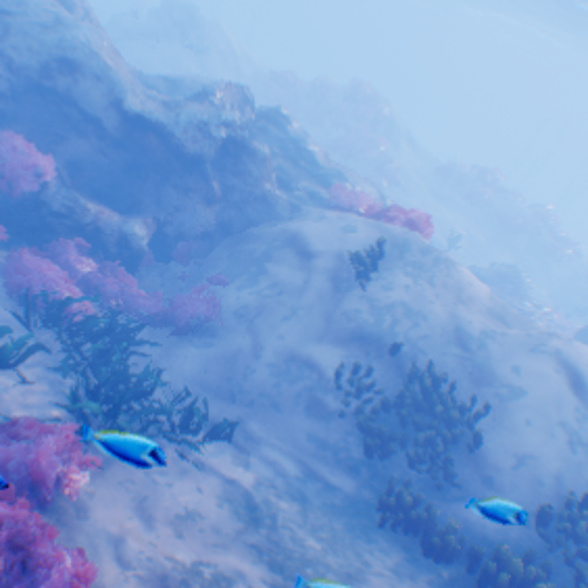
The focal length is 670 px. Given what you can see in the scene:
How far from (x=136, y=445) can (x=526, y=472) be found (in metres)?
8.46

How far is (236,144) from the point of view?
15.3 metres

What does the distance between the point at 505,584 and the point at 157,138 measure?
34.8ft

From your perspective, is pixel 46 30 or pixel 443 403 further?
pixel 46 30

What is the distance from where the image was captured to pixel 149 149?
48.2ft

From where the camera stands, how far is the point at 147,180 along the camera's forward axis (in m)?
14.9

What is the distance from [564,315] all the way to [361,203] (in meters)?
16.2

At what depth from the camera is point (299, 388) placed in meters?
12.5

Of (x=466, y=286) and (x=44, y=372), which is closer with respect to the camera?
(x=44, y=372)

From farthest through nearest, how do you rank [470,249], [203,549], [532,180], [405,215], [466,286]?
[532,180] → [470,249] → [405,215] → [466,286] → [203,549]

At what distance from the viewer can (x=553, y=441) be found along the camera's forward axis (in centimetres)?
1171

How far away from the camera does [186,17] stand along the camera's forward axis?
110 feet

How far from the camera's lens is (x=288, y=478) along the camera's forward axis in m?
10.8

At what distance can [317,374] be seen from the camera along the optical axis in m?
12.7

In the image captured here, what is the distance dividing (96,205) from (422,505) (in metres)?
8.29

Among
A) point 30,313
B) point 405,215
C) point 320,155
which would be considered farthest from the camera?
point 320,155

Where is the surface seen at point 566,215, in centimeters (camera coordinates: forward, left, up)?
(6373, -2390, 715)

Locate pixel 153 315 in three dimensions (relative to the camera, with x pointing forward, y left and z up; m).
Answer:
(13.42, 2.95, -0.44)

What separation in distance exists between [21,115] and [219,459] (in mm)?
9118

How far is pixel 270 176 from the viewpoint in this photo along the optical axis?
1611cm

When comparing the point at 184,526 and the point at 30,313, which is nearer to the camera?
the point at 184,526

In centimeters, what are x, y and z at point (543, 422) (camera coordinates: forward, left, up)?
(1187, -405, -212)

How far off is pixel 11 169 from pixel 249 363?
19.4 feet
